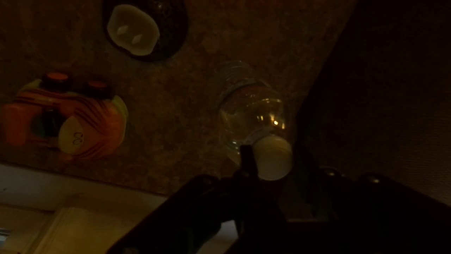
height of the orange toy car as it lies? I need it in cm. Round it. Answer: 7 centimetres.
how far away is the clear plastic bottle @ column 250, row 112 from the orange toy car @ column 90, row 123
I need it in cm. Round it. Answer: 20 centimetres.
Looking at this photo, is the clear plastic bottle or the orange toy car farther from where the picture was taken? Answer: The orange toy car.
